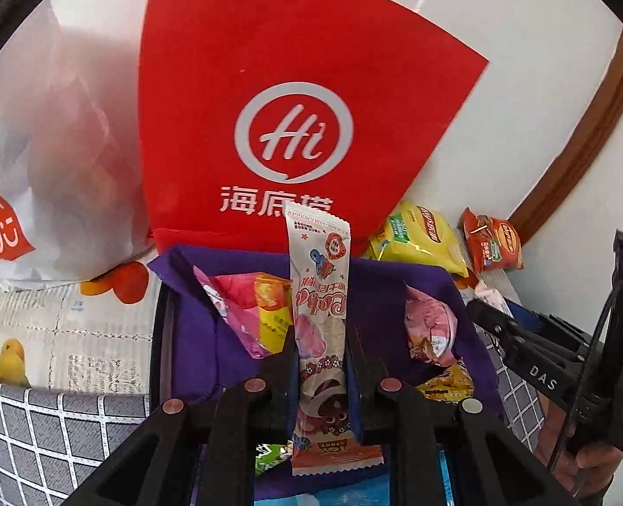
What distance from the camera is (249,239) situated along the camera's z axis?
0.811 ft

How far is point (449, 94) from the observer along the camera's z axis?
154 mm

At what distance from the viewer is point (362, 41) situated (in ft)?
0.408

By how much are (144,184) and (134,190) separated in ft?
0.169

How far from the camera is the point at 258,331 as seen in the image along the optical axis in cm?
17.1

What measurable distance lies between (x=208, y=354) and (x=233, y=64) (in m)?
0.214

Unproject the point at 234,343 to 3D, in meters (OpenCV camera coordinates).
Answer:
(-0.067, 0.078, 0.216)

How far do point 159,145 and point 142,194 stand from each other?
0.095m

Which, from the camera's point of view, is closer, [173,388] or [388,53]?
[388,53]

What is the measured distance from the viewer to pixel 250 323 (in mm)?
176

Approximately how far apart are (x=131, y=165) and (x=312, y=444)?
10.25 inches

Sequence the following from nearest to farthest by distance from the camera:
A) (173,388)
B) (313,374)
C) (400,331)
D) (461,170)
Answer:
(313,374) → (173,388) → (400,331) → (461,170)

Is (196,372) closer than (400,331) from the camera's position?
Yes

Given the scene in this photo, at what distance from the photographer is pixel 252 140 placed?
17.3 centimetres

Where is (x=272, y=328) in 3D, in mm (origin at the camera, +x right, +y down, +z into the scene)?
(-26, 50, 172)

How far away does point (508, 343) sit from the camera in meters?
0.128

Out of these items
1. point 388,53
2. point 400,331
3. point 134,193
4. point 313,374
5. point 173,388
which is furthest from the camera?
point 400,331

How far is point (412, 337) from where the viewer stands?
0.254 m

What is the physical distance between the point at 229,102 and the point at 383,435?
0.608 feet

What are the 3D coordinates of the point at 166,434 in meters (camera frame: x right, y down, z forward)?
(-0.038, 0.045, 0.049)

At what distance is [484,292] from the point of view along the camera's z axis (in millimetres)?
195

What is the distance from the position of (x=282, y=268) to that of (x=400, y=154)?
15.0 centimetres

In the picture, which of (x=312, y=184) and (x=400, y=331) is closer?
(x=312, y=184)
